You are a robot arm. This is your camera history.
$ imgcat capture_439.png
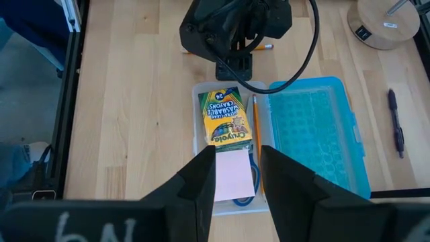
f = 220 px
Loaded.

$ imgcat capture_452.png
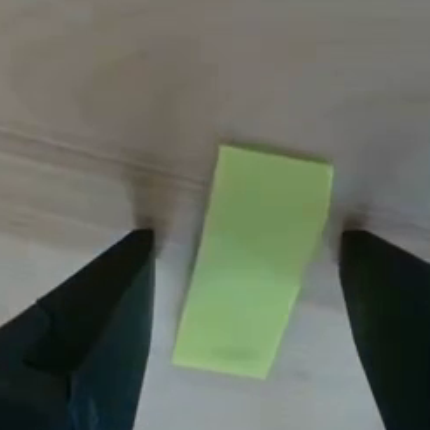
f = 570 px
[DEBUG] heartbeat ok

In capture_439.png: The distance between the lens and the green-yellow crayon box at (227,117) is 0.361 m.
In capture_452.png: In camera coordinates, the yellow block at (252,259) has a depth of 0.105 m.
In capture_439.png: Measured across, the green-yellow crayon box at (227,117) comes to 0.070 m.
